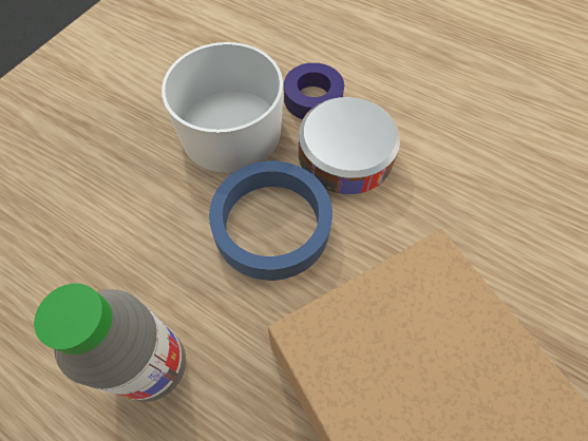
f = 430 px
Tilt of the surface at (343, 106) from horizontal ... 0°
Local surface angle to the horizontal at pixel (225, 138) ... 89°
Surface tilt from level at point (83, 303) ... 0°
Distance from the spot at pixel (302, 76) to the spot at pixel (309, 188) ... 5 in
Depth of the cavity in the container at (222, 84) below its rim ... 2 in
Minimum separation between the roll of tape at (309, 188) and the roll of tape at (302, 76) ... 3 in
